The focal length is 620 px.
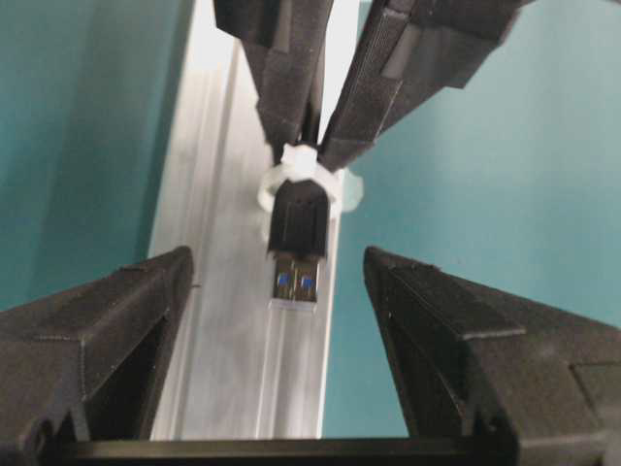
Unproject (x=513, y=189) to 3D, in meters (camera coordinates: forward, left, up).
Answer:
(0.241, -0.084, 0.015)

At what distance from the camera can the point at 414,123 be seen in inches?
9.68

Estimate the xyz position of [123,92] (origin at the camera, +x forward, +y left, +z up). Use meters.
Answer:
(0.238, 0.067, 0.052)

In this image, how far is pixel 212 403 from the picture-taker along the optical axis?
188 millimetres

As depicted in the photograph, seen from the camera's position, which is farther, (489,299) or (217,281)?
(217,281)

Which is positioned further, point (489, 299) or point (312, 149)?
point (312, 149)

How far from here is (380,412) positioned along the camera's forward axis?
0.210 meters

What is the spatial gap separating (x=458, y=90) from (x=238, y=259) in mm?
119

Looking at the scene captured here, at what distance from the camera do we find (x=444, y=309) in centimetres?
9.9

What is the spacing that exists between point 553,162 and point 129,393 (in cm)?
19.3

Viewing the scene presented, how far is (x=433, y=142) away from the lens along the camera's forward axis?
9.61 inches

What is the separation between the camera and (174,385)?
18.8 cm

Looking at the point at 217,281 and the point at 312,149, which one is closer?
the point at 312,149

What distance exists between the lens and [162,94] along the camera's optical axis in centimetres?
23.9

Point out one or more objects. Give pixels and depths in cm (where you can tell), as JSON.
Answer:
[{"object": "silver rail", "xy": [218, 320], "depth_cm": 19.5}, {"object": "white translucent ring", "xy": [335, 187]}, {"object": "USB cable", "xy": [296, 226]}]

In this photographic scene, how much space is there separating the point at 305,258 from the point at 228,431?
2.50 inches

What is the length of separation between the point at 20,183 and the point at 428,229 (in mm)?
151

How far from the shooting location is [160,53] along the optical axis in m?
0.244
